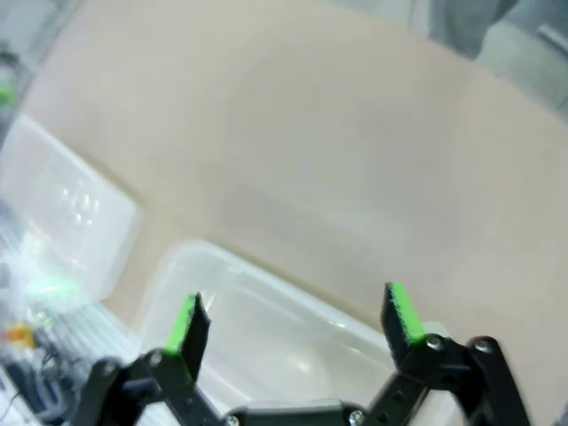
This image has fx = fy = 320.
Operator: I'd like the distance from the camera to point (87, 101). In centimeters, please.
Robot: Roughly 53.6 centimeters.
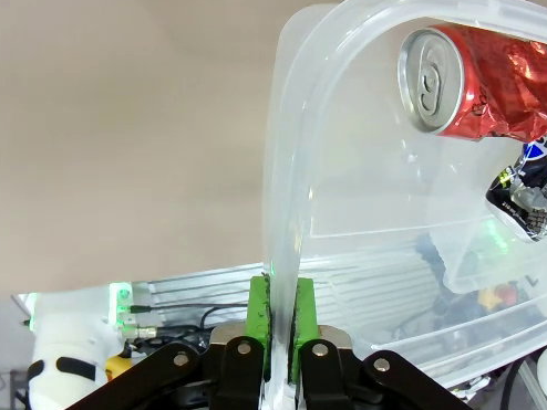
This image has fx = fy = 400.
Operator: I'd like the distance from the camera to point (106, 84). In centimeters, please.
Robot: Roughly 28.7 centimeters.
